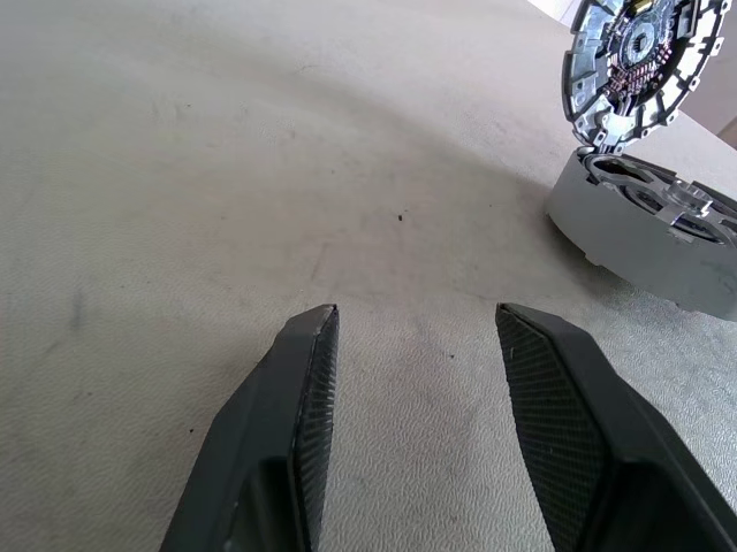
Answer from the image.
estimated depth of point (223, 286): 116 mm.
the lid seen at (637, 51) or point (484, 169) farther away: Point (484, 169).
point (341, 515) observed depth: 84 mm.
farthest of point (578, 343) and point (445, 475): Point (445, 475).
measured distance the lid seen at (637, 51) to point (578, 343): 150 mm.
